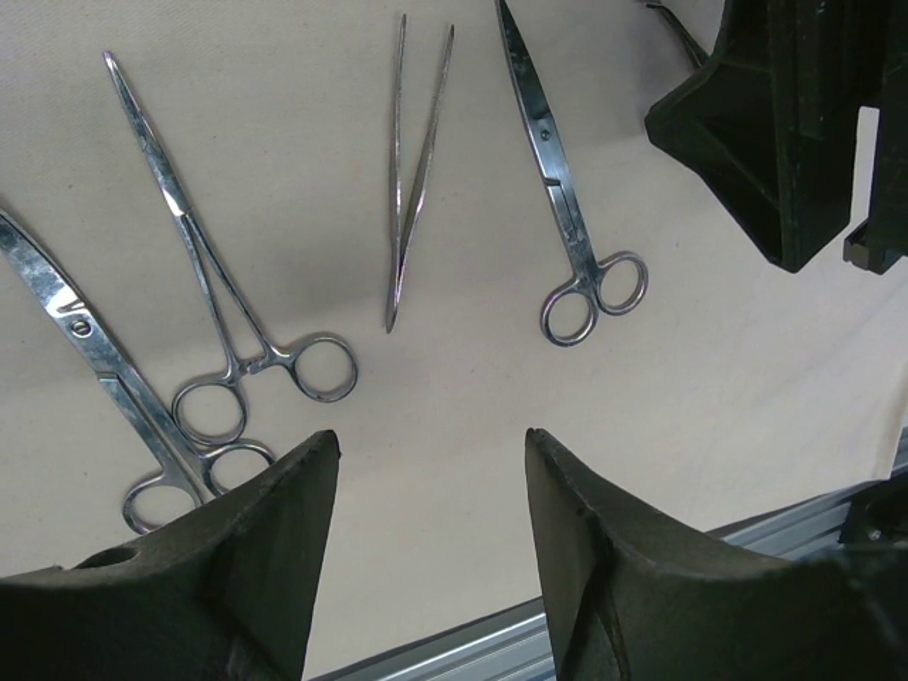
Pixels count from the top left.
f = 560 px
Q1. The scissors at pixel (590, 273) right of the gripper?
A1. Yep

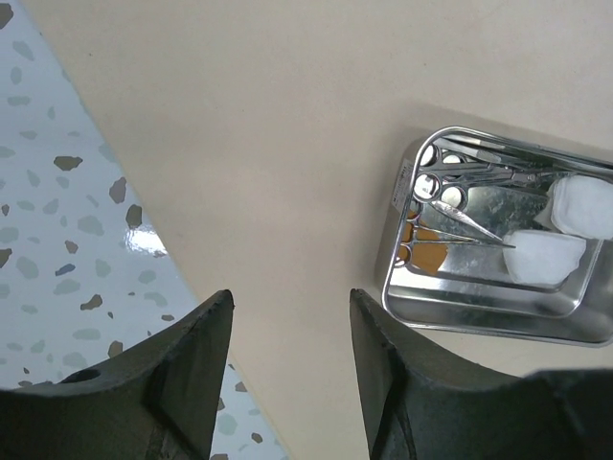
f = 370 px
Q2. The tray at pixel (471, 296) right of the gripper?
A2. Yep

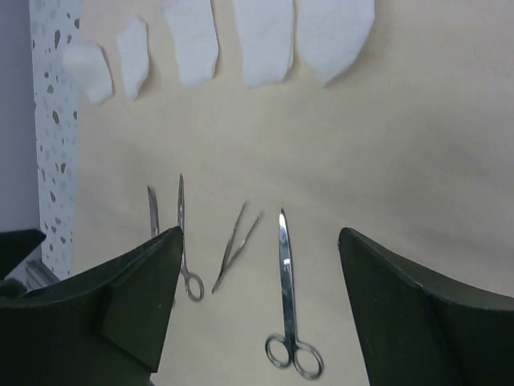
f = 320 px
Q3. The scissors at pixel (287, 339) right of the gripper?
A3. Yep

